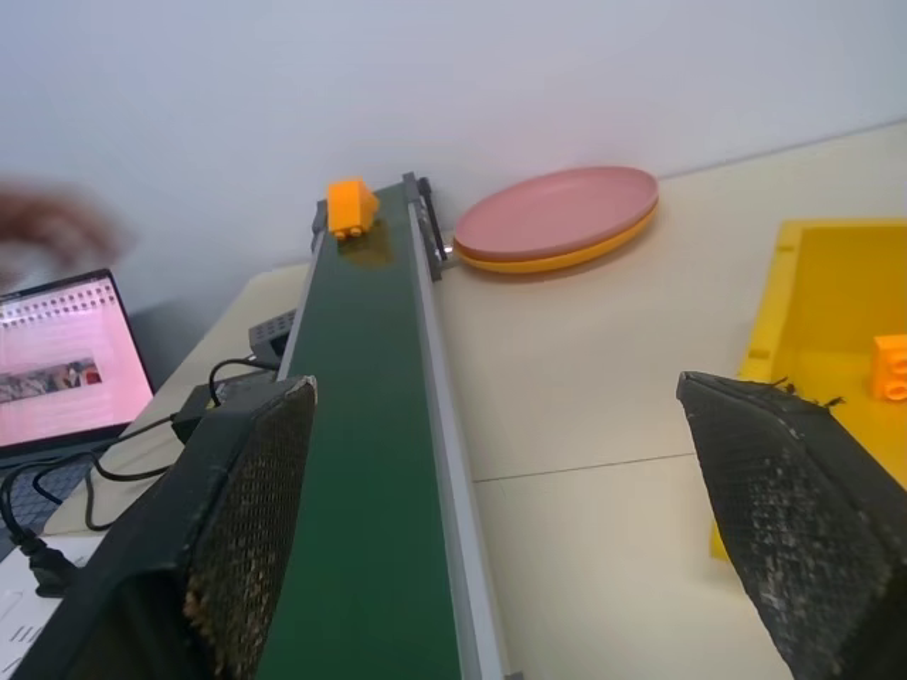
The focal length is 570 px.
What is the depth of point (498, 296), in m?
0.537
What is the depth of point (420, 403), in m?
0.303
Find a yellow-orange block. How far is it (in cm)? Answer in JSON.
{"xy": [350, 201], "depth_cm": 56.4}
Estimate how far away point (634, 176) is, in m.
0.619
